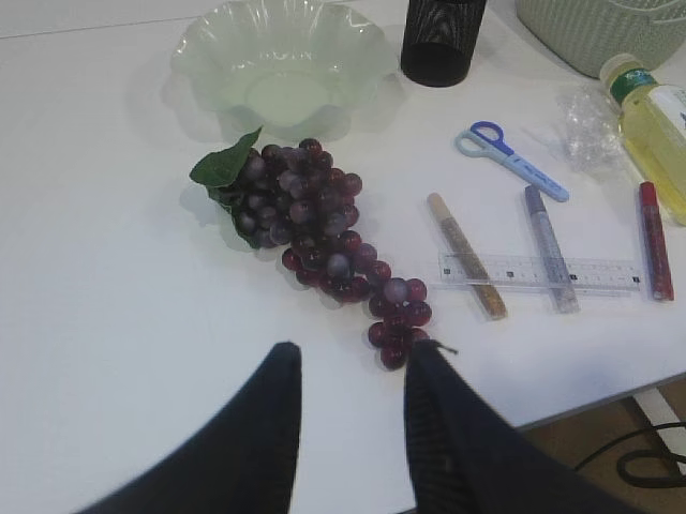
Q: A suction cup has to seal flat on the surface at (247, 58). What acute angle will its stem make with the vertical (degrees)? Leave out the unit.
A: 45
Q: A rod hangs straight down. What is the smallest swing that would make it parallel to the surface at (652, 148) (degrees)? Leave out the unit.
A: 3
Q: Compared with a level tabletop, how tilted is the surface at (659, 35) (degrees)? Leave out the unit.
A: 81
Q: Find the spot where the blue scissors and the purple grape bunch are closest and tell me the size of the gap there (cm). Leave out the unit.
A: 15
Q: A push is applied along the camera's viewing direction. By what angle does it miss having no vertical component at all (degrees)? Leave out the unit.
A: 53
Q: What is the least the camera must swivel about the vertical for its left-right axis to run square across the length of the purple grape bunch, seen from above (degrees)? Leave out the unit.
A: 49
